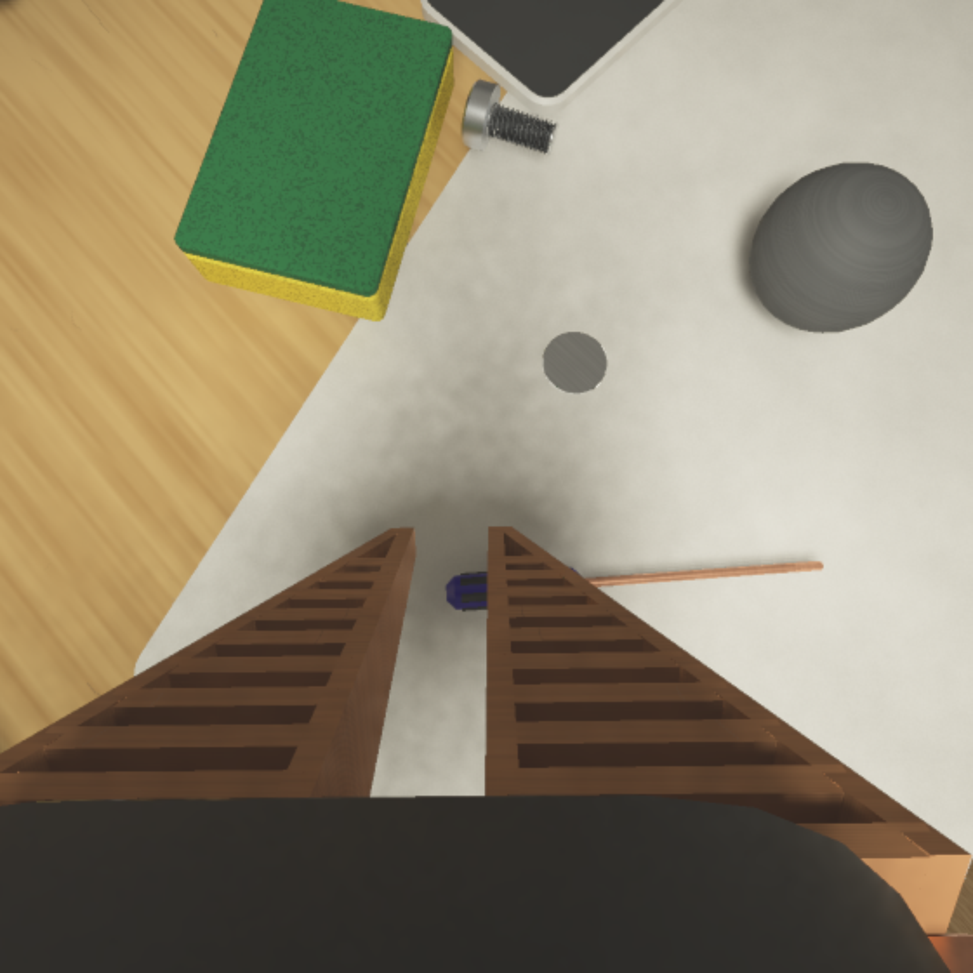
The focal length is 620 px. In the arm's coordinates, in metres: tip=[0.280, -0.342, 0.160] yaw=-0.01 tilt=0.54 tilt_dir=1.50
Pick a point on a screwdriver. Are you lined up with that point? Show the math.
Screwdriver: pixel (473, 582)
Spot straight below the gripper: (459, 565)
Error right in the picture: about 0.004 m
Error up in the picture: about -0.007 m
Picture right, in the arm's axes = (cos(yaw), sin(yaw)) = (cos(-0.01), sin(-0.01)) = (1.000, -0.010)
Picture up, in the arm's axes = (-sin(yaw), cos(yaw)) = (0.010, 1.000)
Move = error right * picture right + error up * picture up = 0.004 * (1.000, -0.010) + (-0.007) * (0.010, 1.000) = (0.004, -0.007) m
Target = tip + move = (0.280, -0.342) + (0.004, -0.007) = (0.284, -0.349) m
Length of the move = sqrt(0.004^2 + (-0.007)^2) = 0.008 m
Lined up (within 0.02 m)? 0.008 < 0.02, so yes
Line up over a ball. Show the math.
Ball: pixel (841, 247)
Spot straight below the gripper: (459, 565)
Error right in the picture: about 0.118 m
Error up in the picture: about 0.093 m
Picture right, in the arm's axes = (cos(yaw), sin(yaw)) = (cos(-0.01), sin(-0.01)) = (1.000, -0.010)
Picture up, in the arm's axes = (-sin(yaw), cos(yaw)) = (0.010, 1.000)
Move = error right * picture right + error up * picture up = 0.118 * (1.000, -0.010) + 0.093 * (0.010, 1.000) = (0.119, 0.092) m
Target = tip + move = (0.280, -0.342) + (0.119, 0.092) = (0.399, -0.250) m
Length of the move = sqrt(0.119^2 + 0.092^2) = 0.150 m
Lined up already (within 0.02 m)? 0.150 >= 0.02, so no
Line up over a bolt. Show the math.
Bolt: pixel (503, 122)
Spot straight below the gripper: (459, 565)
Error right in the picture: about 0.017 m
Error up in the picture: about 0.164 m
Picture right, in the arm's axes = (cos(yaw), sin(yaw)) = (cos(-0.01), sin(-0.01)) = (1.000, -0.010)
Picture up, in the arm's axes = (-sin(yaw), cos(yaw)) = (0.010, 1.000)
Move = error right * picture right + error up * picture up = 0.017 * (1.000, -0.010) + 0.164 * (0.010, 1.000) = (0.019, 0.164) m
Target = tip + move = (0.280, -0.342) + (0.019, 0.164) = (0.299, -0.178) m
Length of the move = sqrt(0.019^2 + 0.164^2) = 0.165 m
Lined up already (within 0.02 m)? 0.165 >= 0.02, so no
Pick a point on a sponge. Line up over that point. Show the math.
Sponge: pixel (320, 155)
Spot straight below the gripper: (459, 565)
Error right in the picture: about -0.048 m
Error up in the picture: about 0.142 m
Picture right, in the arm's axes = (cos(yaw), sin(yaw)) = (cos(-0.01), sin(-0.01)) = (1.000, -0.010)
Picture up, in the arm's axes = (-sin(yaw), cos(yaw)) = (0.010, 1.000)
Move = error right * picture right + error up * picture up = -0.048 * (1.000, -0.010) + 0.142 * (0.010, 1.000) = (-0.047, 0.142) m
Target = tip + move = (0.280, -0.342) + (-0.047, 0.142) = (0.233, -0.200) m
Length of the move = sqrt((-0.047)^2 + 0.142^2) = 0.150 m
Lined up already (within 0.02 m)? 0.150 >= 0.02, so no
